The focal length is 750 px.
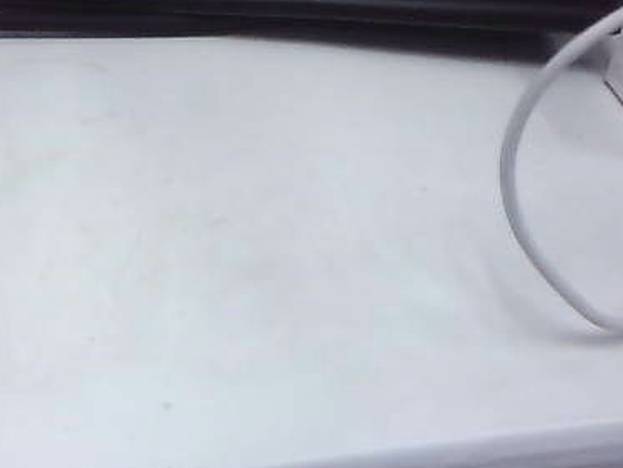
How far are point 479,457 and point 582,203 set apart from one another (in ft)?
0.38

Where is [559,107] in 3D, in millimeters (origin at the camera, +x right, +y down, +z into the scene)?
(104, -54, 326)

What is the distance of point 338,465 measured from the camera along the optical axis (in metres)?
0.19

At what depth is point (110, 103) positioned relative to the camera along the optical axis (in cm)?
30.4

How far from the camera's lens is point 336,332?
0.22 metres

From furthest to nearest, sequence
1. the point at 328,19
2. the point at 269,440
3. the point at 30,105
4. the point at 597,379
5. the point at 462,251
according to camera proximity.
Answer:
the point at 328,19
the point at 30,105
the point at 462,251
the point at 597,379
the point at 269,440

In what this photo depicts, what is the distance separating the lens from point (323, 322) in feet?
0.72

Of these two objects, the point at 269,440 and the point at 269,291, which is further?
the point at 269,291

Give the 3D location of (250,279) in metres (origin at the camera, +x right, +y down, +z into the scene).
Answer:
(-0.019, 0.014, 0.230)

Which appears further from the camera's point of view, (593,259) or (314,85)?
(314,85)

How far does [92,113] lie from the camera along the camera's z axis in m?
0.30

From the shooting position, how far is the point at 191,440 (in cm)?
18.6

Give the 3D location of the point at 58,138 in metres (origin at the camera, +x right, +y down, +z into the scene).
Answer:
(-0.097, -0.037, 0.282)

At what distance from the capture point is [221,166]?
0.28 metres

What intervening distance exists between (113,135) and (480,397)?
167 millimetres

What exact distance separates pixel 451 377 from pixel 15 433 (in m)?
0.11

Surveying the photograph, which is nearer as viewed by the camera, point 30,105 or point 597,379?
point 597,379

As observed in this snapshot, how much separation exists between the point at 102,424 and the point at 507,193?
15.7 centimetres

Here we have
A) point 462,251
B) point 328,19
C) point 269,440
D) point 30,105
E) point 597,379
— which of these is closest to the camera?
point 269,440

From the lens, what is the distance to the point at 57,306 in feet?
0.71

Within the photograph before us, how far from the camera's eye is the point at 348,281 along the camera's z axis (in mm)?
233

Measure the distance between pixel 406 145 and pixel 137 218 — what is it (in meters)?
0.11

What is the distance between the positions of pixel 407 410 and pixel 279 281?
2.21 inches
